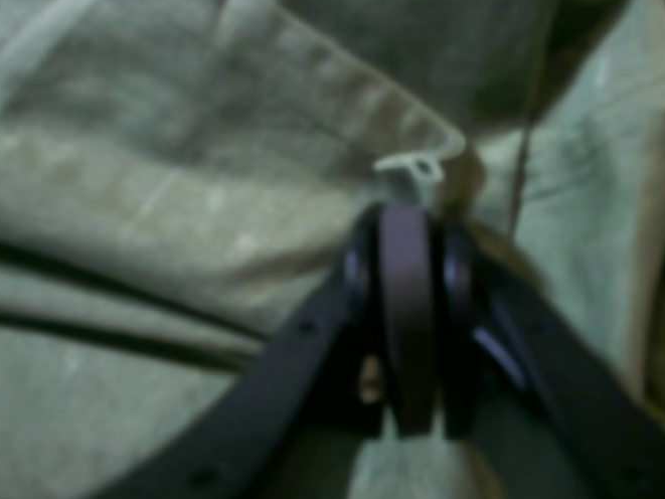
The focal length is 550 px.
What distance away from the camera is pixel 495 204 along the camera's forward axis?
0.370 feet

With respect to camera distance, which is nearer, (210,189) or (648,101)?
(648,101)

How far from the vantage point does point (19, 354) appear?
0.151 m

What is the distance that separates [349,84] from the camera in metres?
0.119

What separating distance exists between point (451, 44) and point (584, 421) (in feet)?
0.270

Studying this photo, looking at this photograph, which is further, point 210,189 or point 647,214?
point 210,189

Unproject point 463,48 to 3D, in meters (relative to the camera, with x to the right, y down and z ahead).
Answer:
(0.027, -0.041, 0.114)

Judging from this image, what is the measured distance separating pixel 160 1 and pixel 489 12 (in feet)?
0.228

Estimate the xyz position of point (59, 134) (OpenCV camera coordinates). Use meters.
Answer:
(-0.062, -0.026, 0.142)

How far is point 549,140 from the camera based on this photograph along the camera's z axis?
0.111 m

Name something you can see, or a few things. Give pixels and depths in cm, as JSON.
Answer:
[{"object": "small pale tag", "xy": [409, 167], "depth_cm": 11.4}, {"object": "t-shirt", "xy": [88, 175], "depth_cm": 13.9}]

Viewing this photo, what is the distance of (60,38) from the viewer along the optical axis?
5.36 inches

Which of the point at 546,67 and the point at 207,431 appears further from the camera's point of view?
the point at 546,67

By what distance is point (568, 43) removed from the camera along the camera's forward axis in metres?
0.110

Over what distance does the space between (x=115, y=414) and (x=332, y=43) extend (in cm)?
9.9

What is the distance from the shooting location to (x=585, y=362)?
0.070 metres

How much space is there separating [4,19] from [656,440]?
159mm

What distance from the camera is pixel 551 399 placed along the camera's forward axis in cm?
6.5
